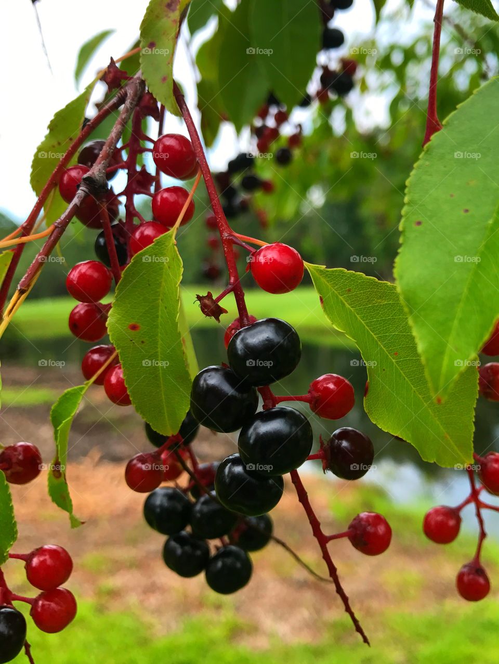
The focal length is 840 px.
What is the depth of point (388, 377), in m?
0.11
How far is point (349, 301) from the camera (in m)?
0.12
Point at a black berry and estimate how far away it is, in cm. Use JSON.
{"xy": [265, 351], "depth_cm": 10.6}
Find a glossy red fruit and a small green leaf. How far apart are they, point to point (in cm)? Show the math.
Glossy red fruit: pixel (276, 268), depth ~ 11.2 cm
Small green leaf: pixel (153, 335), depth ~ 11.9 cm
Offset across the image ~ 1.9 cm
Depth offset = 11.9 - 11.2 = 0.7 cm
Distance = sqrt(offset across the image**2 + depth offset**2) = sqrt(1.9**2 + 0.7**2) = 2.0 cm
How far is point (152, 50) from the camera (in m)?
0.12
